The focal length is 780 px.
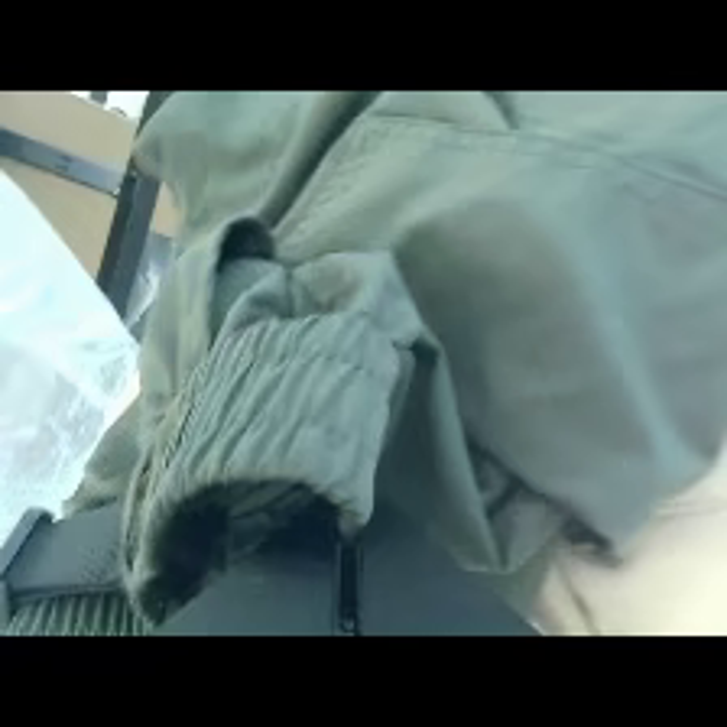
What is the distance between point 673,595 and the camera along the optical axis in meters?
0.281

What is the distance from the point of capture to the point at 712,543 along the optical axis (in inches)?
10.89

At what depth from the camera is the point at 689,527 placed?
0.922 feet
